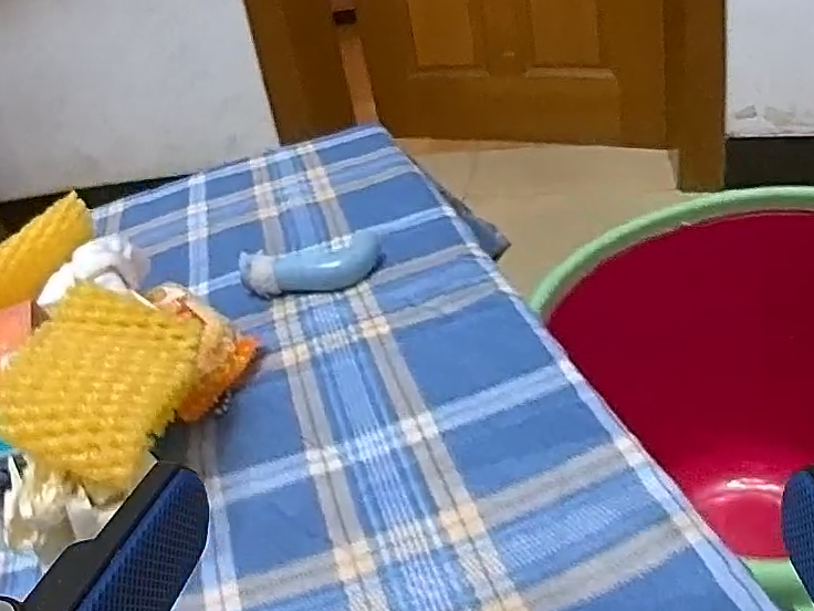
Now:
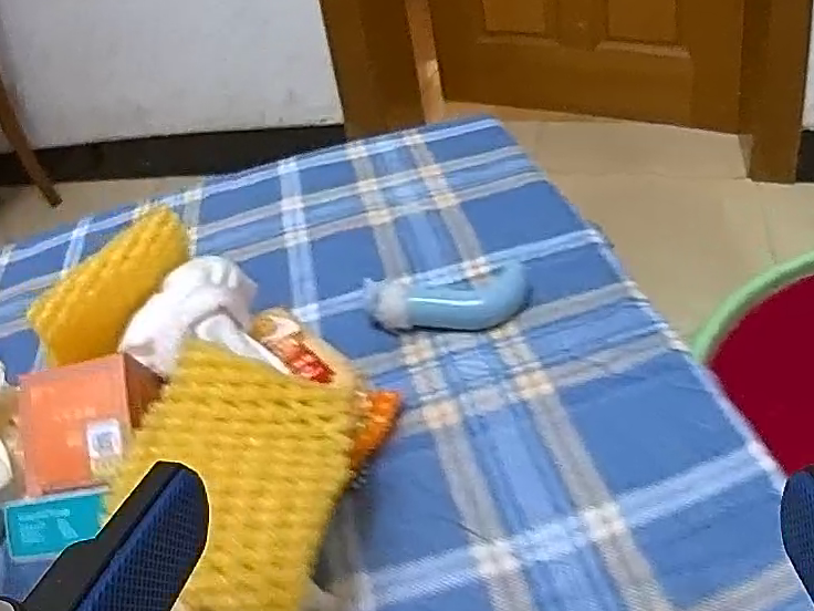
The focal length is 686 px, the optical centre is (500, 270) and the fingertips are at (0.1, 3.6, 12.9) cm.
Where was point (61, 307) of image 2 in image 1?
out of view
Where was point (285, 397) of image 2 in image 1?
[148, 321]
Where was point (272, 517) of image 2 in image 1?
[121, 396]
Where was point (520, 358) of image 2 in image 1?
[366, 307]
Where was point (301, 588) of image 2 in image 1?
[136, 452]
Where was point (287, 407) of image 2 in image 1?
[148, 328]
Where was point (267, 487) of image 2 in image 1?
[121, 377]
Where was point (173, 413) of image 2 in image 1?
[56, 327]
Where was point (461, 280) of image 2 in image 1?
[327, 252]
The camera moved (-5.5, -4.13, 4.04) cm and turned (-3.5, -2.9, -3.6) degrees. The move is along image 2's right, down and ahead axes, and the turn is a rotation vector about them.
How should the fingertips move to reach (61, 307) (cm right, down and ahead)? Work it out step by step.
Match in image 1: out of view, so can't triangulate
Estimated depth ≈ 21.9 cm
Right of the camera ≈ -16.5 cm
Down from the camera ≈ 1.4 cm
Offset = (right, down, depth) - fingertips = (-16.5, 1.4, 21.9) - (0.1, 3.6, 12.9) = (-16.6, -2.2, 9.0) cm
If I closed now, would that point be between the fingertips? no
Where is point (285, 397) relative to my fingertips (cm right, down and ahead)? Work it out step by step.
Match in image 1: (148, 321)
Lens distortion: large, but it has little effect on this depth
Without the rotation = (148, 321) rotated by (3.5, 2.9, 3.6) degrees = (190, 258)
Disparity in y = 258 - 397 = -139 px
Pixels from centre = 258 - 270 = -12 px
Depth = (focal length × move down - pixels from centre × move ahead) / disparity = (686 × (-4.13) - (-12) × 4.04) / (-139) = (-2833.18 - (-48.48)) / (-139) = -2784.7 / (-139) = 20.0 cm
Right of the camera ≈ -6.6 cm
Down from the camera ≈ 3.9 cm
Offset = (right, down, depth) - fingertips = (-6.6, 3.9, 20.0) - (0.1, 3.6, 12.9) = (-6.7, 0.3, 7.1) cm
If I closed now, would that point be between the fingertips? no
